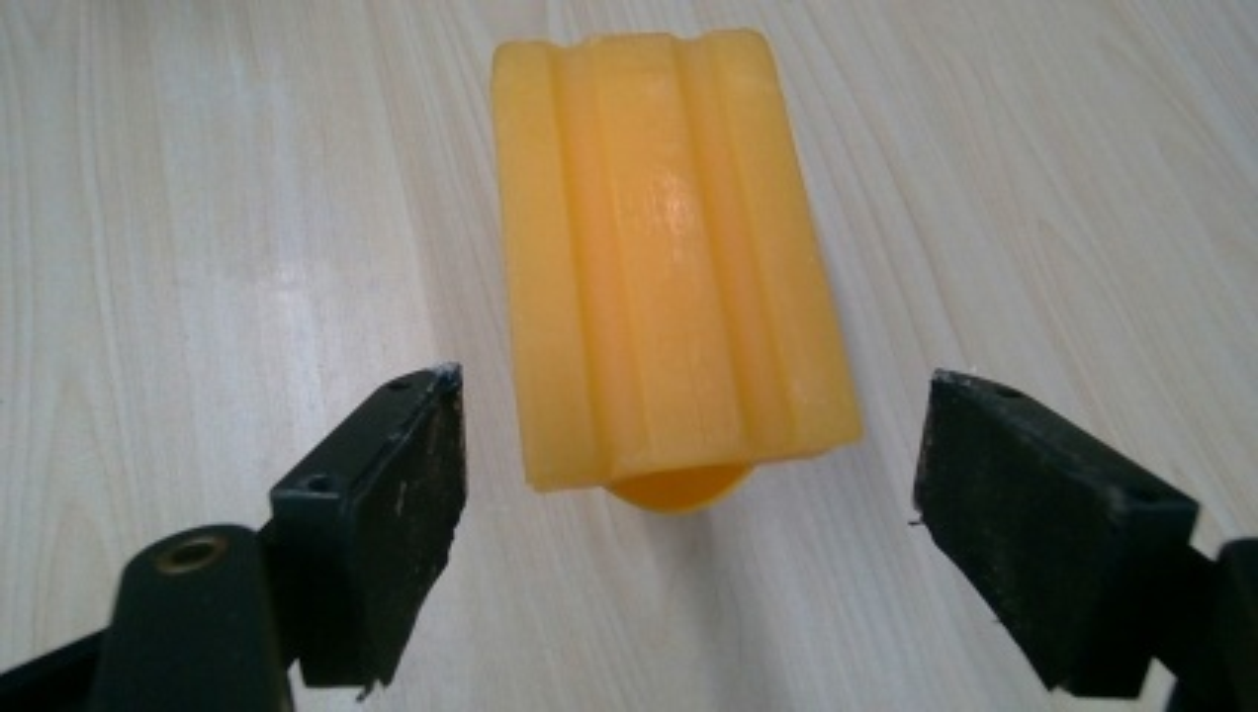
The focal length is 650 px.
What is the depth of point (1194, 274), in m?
0.249
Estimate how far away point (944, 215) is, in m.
0.250
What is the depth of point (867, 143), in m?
0.257
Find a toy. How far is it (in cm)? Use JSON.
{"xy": [669, 250], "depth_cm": 14.4}
